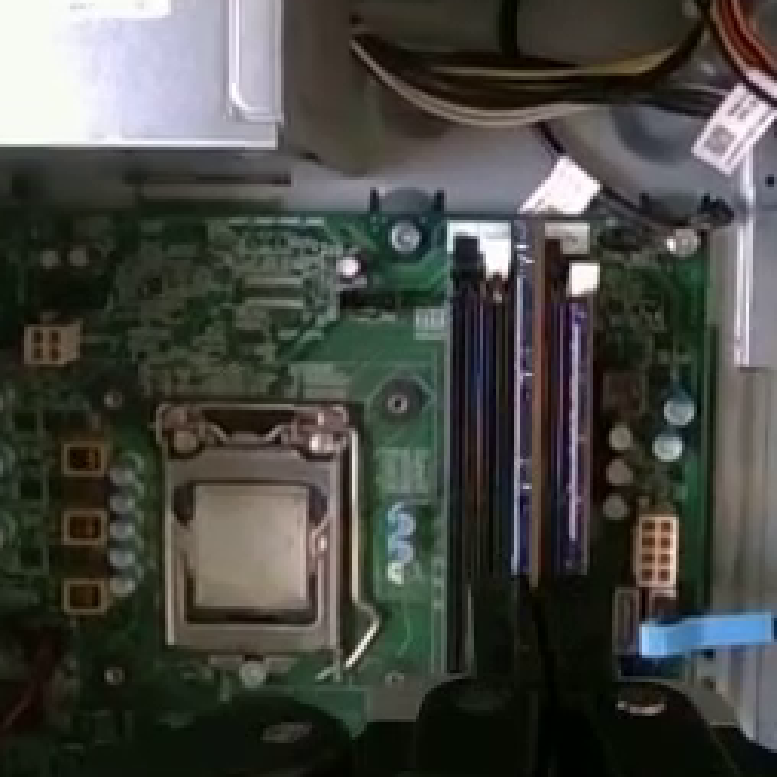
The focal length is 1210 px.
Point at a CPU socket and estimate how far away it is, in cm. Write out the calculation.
Location: (261, 475)
Edges: (256, 405), (256, 653)
Size in the image = 653 - 405 = 248 px
True size ≈ 6.6 cm
Distance = focal length · true size / size in the image = 1210 · 6.6 / 248 = 32.2 cm
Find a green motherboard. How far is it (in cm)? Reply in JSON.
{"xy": [130, 448], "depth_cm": 32.0}
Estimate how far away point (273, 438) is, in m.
0.32
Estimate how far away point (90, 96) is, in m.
0.17
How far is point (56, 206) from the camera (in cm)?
31.9
